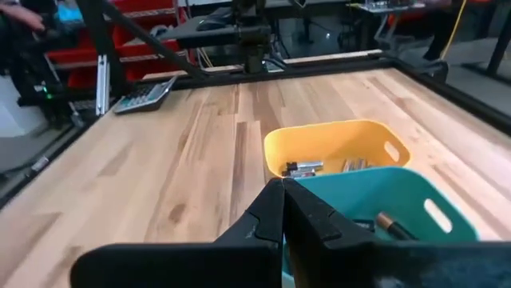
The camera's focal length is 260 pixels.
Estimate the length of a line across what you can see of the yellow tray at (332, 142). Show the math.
Actual size ≈ 16.0 cm
Edges: (265, 154), (401, 140)
Apparent size = √((401 − 265)² + (154 − 140)²) = 137 px
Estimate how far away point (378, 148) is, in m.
0.334
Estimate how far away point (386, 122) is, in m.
0.451
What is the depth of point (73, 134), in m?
0.524
